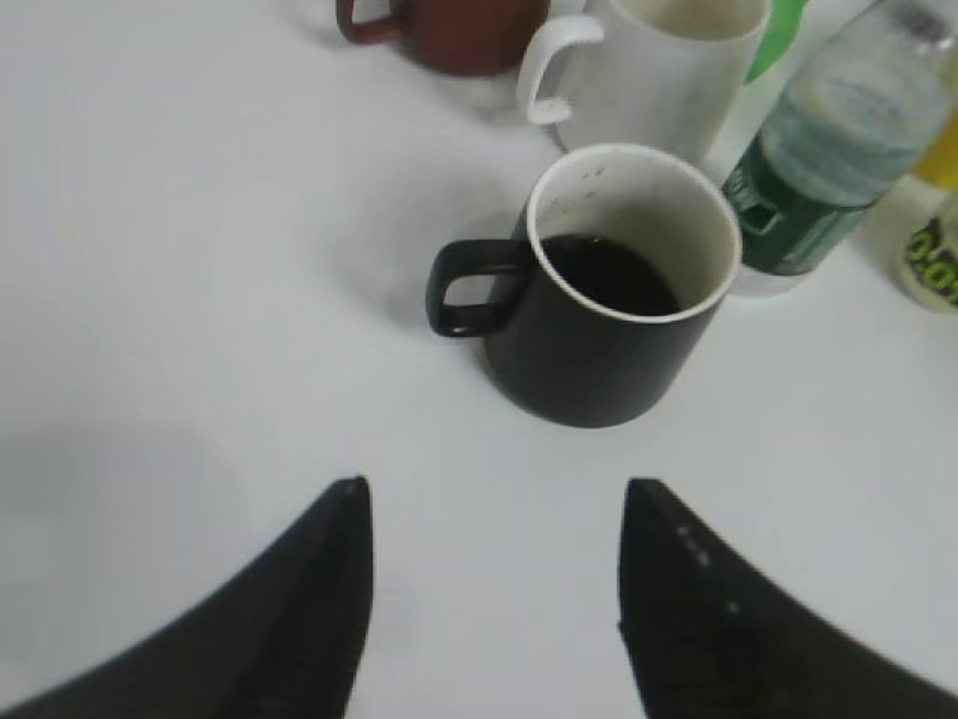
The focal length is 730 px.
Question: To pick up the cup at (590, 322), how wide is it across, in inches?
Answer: About 4.6in across.

